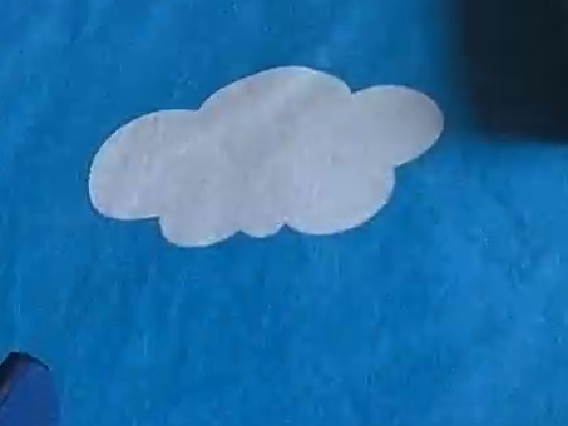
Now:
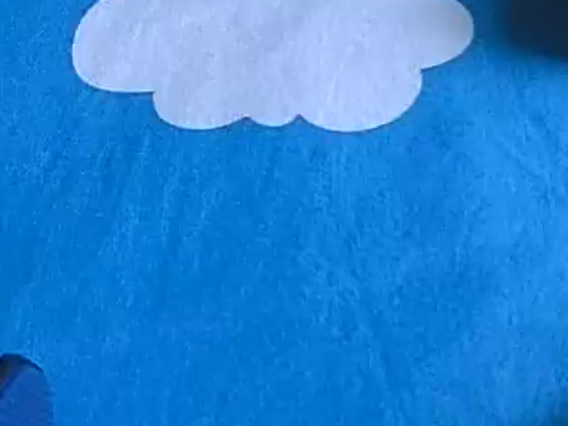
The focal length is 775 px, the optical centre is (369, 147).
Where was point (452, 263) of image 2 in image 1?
[423, 343]
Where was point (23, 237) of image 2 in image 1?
[56, 354]
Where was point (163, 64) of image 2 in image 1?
[167, 190]
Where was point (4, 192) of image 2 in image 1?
[38, 316]
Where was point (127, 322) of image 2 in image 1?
[145, 419]
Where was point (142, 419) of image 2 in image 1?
out of view
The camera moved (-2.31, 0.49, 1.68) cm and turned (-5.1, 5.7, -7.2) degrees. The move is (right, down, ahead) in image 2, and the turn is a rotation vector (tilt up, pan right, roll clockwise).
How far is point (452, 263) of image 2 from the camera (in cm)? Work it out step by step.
Same point in image 1: (423, 343)
Lens distortion: small
Without the rotation = (423, 343) rotated by (5.1, -5.7, 7.2) degrees = (325, 271)
Shift in x = 325 - 452 = -127 px
Pixels from centre = 325 - 369 = -44 px
Depth = (focal length * move right - pixels from centre * move ahead) / shift = (775 * (-2.31) - (-44) * 1.68) / (-127) = (-1790.25 - (-73.92)) / (-127) = -1716.33 / (-127) = 13.5 cm
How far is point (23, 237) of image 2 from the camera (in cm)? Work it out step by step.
Same point in image 1: (56, 354)
Lens distortion: too large to triangulate
Depth: about 13.2 cm
